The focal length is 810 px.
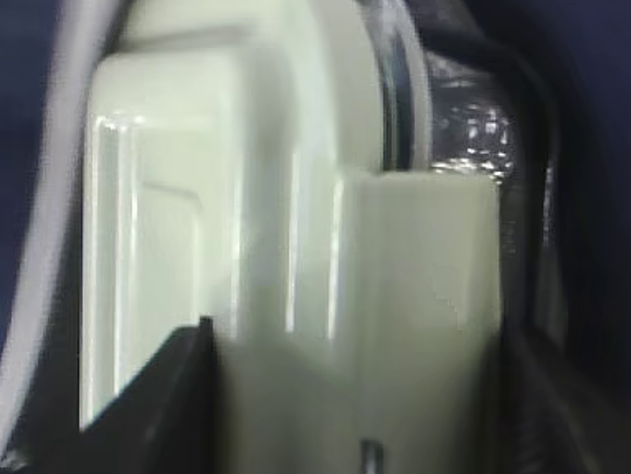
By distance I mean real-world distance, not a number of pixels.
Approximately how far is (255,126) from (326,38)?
14 millimetres

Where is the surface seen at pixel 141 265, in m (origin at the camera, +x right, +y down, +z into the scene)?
(-0.027, 0.004, 0.130)

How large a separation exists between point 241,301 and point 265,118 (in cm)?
2.3

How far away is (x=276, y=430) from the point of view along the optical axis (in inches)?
3.97

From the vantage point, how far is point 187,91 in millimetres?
114

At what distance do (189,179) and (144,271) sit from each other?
22 millimetres

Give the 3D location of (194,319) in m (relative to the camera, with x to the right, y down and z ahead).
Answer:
(-0.017, 0.012, 0.116)

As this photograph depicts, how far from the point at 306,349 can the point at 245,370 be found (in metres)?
0.01

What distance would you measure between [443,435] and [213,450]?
0.03 m

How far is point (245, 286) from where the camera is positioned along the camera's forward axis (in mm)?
102

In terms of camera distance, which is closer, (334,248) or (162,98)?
(334,248)

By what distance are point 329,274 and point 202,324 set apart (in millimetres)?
28

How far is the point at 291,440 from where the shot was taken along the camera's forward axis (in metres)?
0.10

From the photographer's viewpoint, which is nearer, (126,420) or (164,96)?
(126,420)

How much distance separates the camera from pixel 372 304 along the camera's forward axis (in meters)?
0.09

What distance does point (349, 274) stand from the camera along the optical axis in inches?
3.63

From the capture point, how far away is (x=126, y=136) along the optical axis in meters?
0.13

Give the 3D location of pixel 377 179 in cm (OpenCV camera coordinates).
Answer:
(0.7, -0.7, 9.1)

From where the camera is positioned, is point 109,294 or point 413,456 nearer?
point 413,456

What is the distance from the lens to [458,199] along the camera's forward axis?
9.6 cm

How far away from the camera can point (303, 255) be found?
0.317 feet
